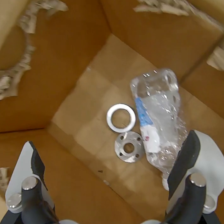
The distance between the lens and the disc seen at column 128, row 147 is 274 millimetres.
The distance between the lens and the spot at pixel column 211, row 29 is 119 millimetres.
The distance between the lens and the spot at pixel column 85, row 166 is 288 millimetres.
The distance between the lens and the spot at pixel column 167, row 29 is 162 millimetres.
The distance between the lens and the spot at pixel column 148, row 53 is 249 millimetres.
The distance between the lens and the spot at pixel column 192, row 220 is 59 millimetres.
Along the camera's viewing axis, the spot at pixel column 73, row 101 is 301 millimetres out.
